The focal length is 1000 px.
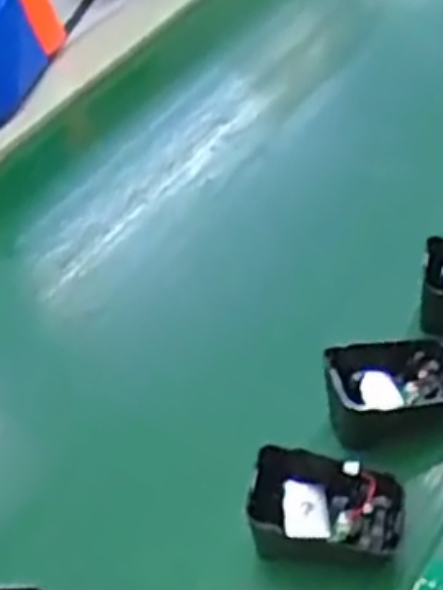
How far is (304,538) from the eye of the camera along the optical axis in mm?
435

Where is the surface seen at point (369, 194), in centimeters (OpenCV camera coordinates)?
(10.1, -6.8, 67.5)

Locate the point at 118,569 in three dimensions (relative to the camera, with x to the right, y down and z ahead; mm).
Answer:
(-80, 214, 785)

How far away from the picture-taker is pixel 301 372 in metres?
0.723

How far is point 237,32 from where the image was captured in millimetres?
997

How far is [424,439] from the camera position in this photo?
0.492m

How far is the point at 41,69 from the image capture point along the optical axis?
0.766 meters

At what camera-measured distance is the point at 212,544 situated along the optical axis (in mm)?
782

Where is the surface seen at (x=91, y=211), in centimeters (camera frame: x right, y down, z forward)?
(-8.6, -5.5, 67.0)

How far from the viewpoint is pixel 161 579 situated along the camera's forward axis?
78.7 centimetres

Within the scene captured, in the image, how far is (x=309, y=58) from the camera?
106.2 cm

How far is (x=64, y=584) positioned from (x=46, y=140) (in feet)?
1.141

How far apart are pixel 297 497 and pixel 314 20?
70.4 centimetres

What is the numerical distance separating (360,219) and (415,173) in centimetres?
4.9

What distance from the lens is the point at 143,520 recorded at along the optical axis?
778mm

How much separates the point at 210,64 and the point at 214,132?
32.4 cm
